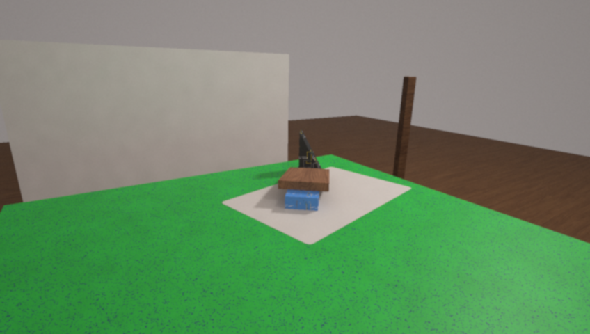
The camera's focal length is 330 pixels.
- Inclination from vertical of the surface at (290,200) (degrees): 0
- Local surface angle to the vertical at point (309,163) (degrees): 1
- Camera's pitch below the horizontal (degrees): 17
